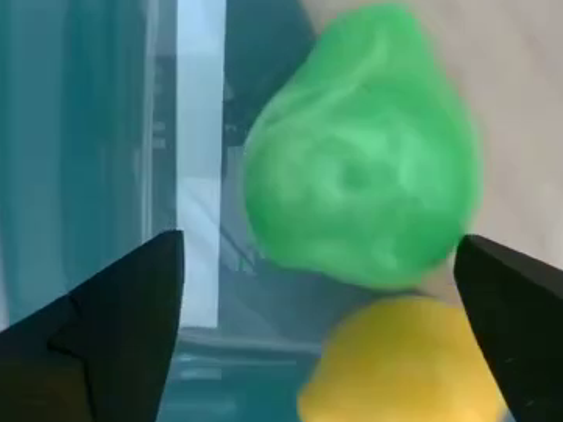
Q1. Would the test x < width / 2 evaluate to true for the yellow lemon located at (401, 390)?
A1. no

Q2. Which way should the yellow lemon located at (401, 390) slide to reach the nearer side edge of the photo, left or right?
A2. right

